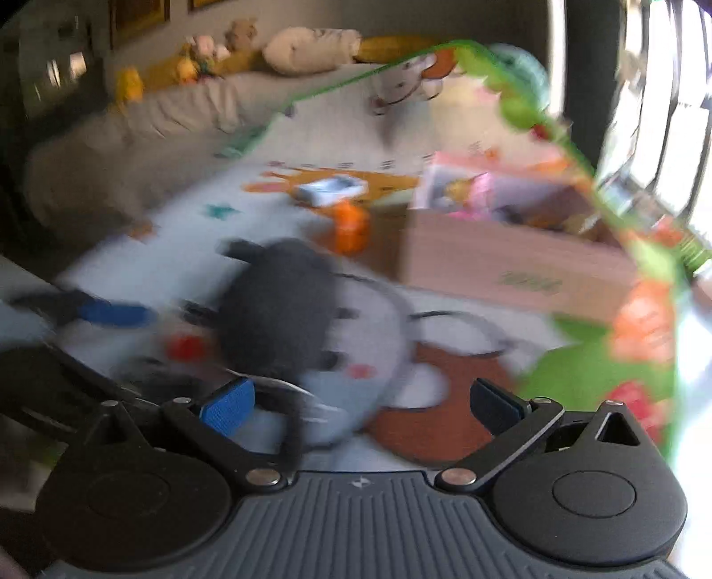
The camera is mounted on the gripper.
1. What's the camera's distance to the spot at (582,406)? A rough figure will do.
0.18 m
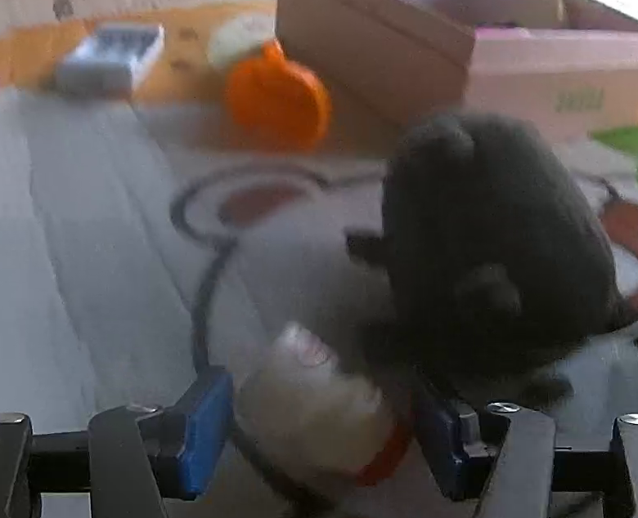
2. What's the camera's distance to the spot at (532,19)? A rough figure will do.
0.44 m
